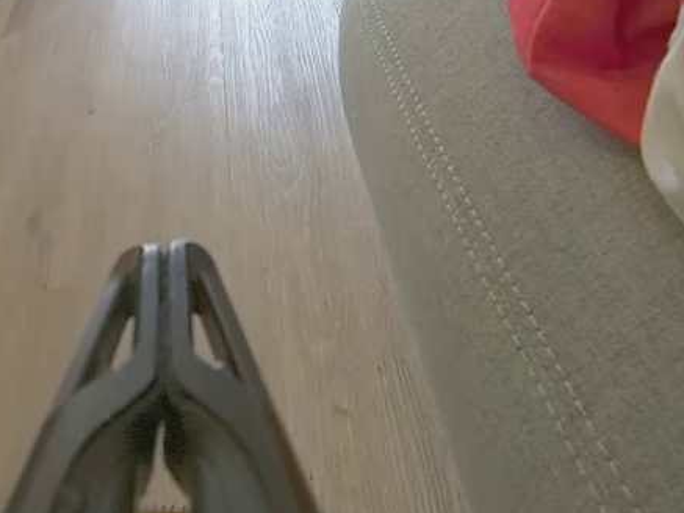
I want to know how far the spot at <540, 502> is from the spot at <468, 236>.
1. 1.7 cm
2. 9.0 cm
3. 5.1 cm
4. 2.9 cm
2
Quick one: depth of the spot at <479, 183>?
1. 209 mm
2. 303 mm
2
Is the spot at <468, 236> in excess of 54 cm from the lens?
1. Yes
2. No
2
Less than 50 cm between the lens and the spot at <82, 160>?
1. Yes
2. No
2
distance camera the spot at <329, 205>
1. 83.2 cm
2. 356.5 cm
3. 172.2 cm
1
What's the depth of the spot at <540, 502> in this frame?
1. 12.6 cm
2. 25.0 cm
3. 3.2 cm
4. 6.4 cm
2
